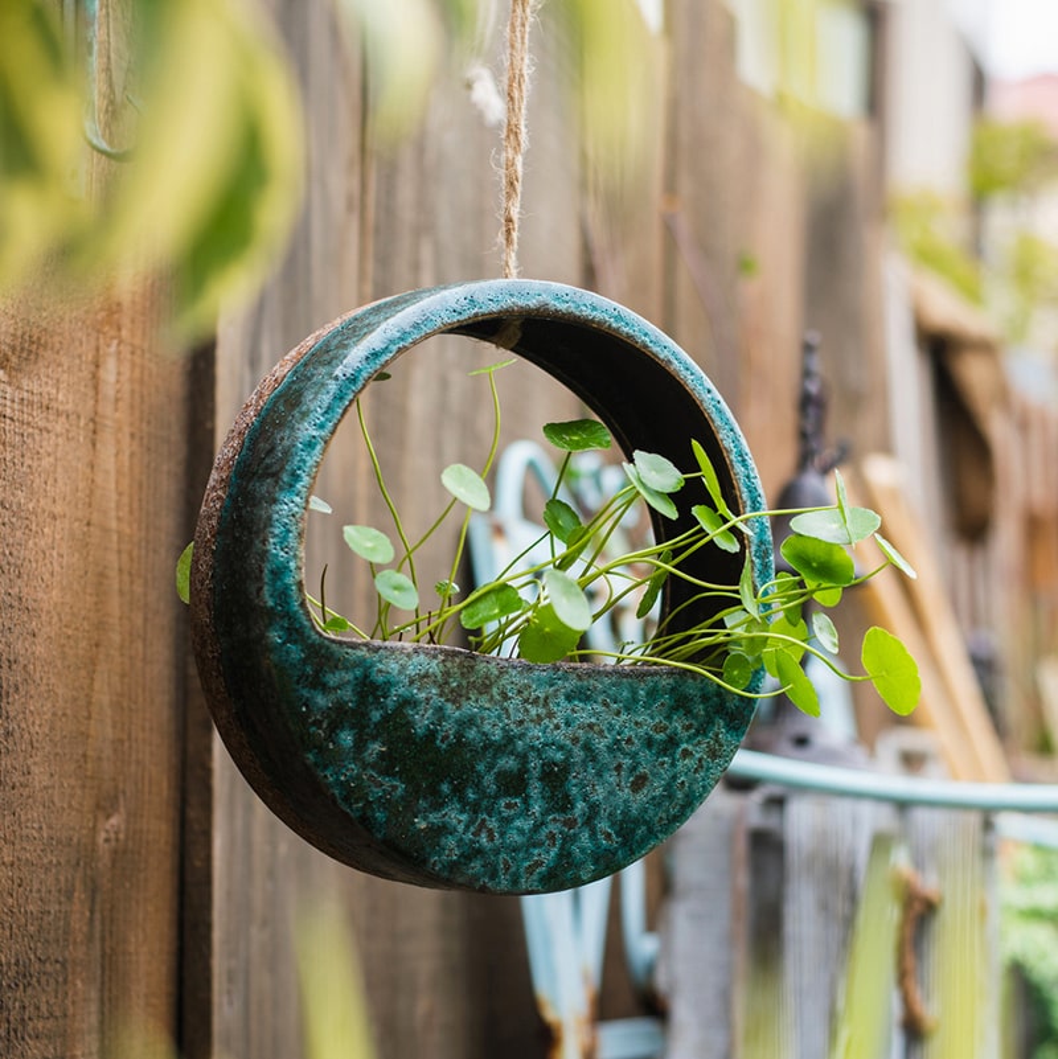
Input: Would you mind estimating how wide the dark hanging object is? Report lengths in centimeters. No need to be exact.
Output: 19
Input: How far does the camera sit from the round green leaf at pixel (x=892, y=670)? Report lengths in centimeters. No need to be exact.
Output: 67
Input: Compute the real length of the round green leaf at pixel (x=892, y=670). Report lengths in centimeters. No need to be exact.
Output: 3
